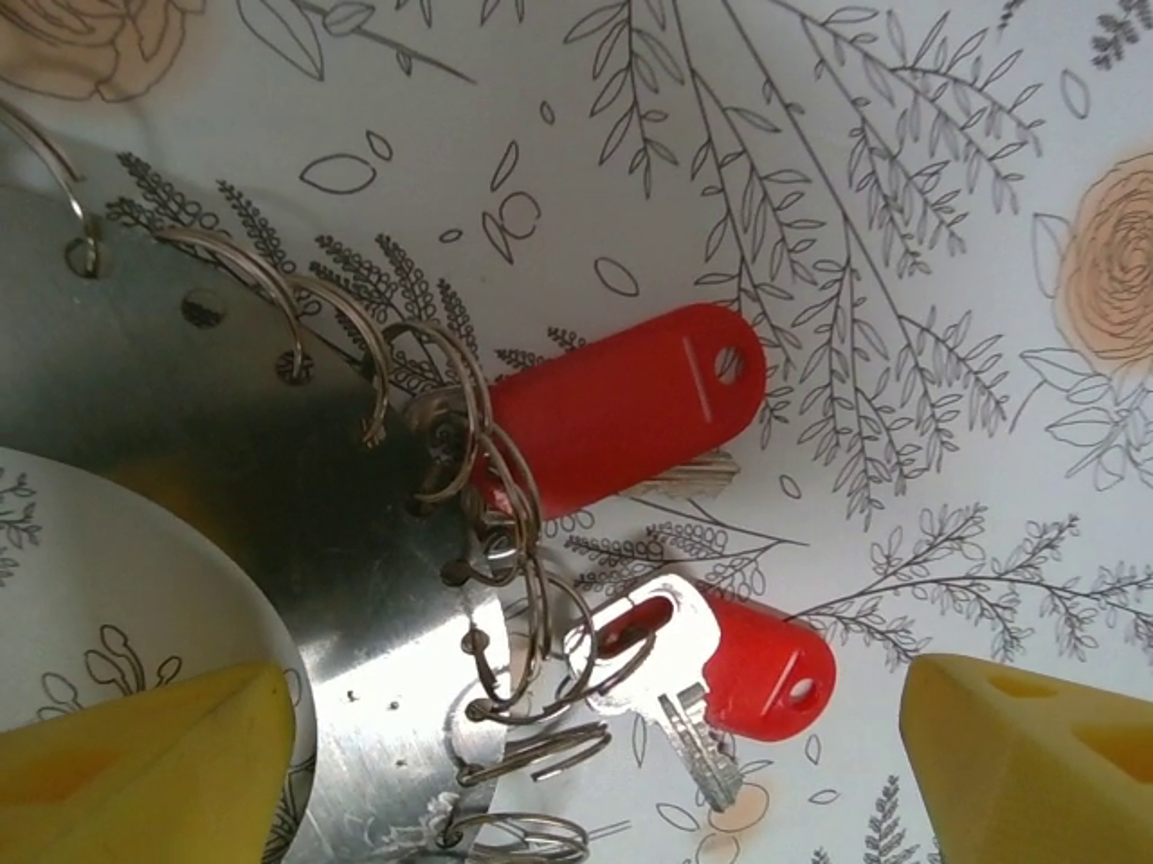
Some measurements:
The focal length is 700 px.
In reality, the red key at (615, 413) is 2 cm wide.
